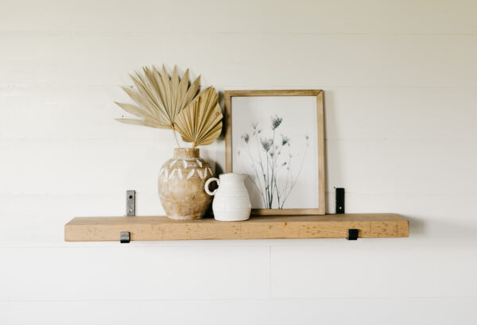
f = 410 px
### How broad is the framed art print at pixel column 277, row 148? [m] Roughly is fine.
0.3

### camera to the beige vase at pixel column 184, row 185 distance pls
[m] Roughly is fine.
1.3

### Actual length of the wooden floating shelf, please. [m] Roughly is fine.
1.0

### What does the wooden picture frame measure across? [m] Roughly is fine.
0.4

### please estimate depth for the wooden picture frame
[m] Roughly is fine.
1.4

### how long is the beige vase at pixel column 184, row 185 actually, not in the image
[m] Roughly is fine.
0.2

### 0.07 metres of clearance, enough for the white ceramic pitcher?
No

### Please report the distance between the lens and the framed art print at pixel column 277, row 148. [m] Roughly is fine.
1.4

